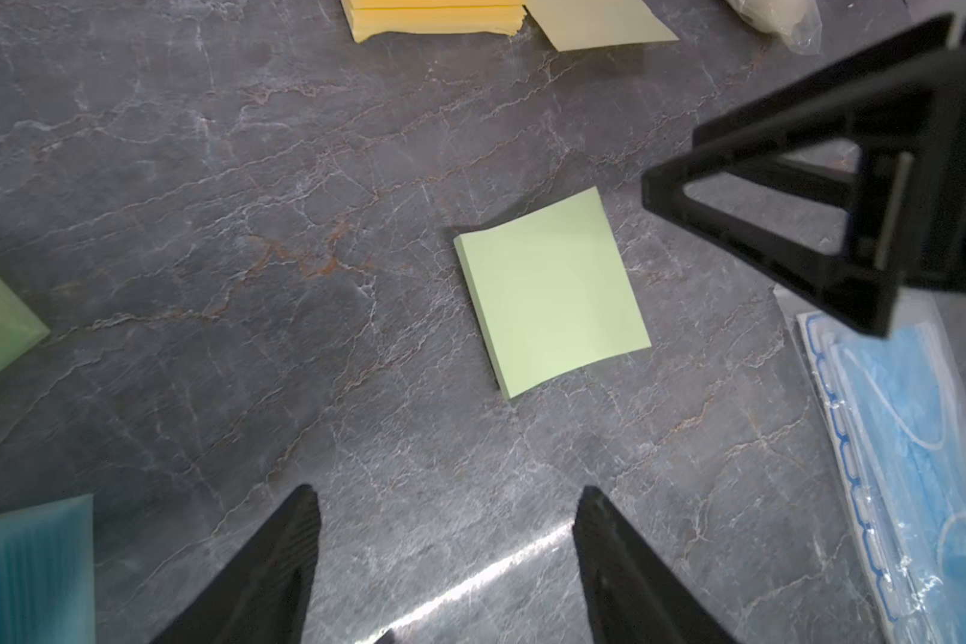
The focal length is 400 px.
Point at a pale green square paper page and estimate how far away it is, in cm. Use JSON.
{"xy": [557, 310], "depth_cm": 20.0}
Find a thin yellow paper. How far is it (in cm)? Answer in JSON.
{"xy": [589, 11], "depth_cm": 26.1}
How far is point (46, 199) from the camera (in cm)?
15.6
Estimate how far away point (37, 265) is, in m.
0.151
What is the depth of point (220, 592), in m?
0.065
